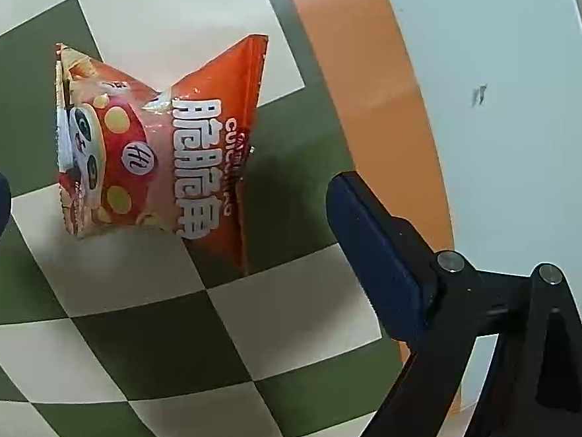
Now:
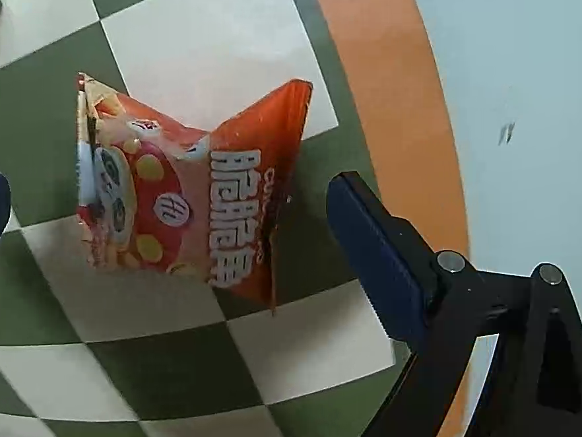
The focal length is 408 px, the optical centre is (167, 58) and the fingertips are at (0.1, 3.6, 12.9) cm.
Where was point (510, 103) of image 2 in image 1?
[481, 65]
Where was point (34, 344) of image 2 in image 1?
[22, 321]
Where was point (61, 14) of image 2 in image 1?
out of view
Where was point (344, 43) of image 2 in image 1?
[306, 8]
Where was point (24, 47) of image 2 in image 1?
[7, 24]
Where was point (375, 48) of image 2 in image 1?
[336, 12]
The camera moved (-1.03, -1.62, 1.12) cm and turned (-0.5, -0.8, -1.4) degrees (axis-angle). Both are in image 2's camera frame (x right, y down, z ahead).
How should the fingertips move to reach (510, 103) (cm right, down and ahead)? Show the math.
In image 1: (481, 65)
Lens distortion: too large to triangulate
Estimated depth ~ 14.8 cm
Right of the camera ~ 17.0 cm
Down from the camera ~ 2.2 cm
From the fingertips = (right, down, depth) - fingertips = (17.0, 2.2, 14.8) - (0.1, 3.6, 12.9) = (16.9, -1.4, 1.9) cm
Is that point where the fingertips would close? no
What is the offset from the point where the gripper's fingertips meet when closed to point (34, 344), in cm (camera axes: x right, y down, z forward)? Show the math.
In image 1: (22, 321)
Lens distortion: too large to triangulate
Estimated depth ~ 20.0 cm
Right of the camera ~ -8.4 cm
Down from the camera ~ 17.9 cm
From the fingertips = (right, down, depth) - fingertips = (-8.4, 17.9, 20.0) - (0.1, 3.6, 12.9) = (-8.5, 14.3, 7.1) cm
Is that point where the fingertips would close? no
